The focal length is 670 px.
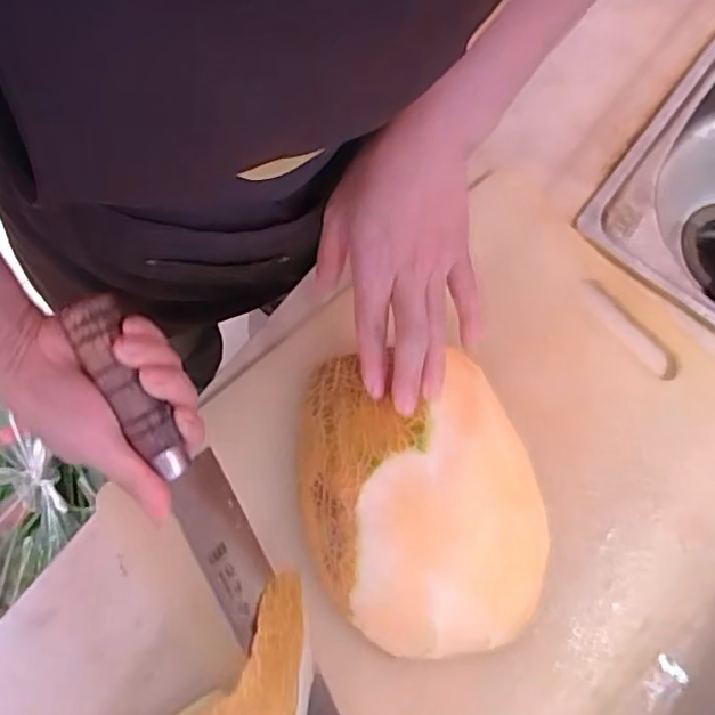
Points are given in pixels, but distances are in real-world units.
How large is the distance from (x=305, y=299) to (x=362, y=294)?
105mm

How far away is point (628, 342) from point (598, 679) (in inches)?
8.54

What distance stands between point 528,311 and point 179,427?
10.74 inches

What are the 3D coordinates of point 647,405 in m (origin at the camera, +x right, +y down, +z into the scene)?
(0.195, 0.028, 0.510)

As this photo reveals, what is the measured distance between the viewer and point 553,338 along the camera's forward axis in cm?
50.7

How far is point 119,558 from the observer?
438 millimetres

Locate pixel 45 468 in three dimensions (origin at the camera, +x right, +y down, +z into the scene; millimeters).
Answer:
(-491, 171, 1018)

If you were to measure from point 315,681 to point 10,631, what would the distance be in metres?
0.194

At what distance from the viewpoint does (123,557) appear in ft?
1.438

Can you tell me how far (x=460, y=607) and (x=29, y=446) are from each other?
823 mm

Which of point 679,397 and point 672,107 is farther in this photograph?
point 672,107

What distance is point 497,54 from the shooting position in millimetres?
357

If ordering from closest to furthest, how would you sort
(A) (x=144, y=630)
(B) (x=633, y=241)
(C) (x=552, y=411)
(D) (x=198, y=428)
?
(D) (x=198, y=428) < (A) (x=144, y=630) < (C) (x=552, y=411) < (B) (x=633, y=241)

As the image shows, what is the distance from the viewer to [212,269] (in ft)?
1.566

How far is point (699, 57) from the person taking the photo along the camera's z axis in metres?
0.585

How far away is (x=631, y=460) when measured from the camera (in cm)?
49.6

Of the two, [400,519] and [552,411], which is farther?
[552,411]

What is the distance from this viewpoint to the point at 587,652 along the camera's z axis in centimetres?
46.4

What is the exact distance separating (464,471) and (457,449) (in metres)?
0.012

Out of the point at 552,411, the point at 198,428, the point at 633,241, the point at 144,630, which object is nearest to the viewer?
the point at 198,428

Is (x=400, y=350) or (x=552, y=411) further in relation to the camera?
(x=552, y=411)

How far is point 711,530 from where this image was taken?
0.495m

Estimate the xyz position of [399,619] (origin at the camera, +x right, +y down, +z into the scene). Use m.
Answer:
(0.019, 0.144, 0.410)
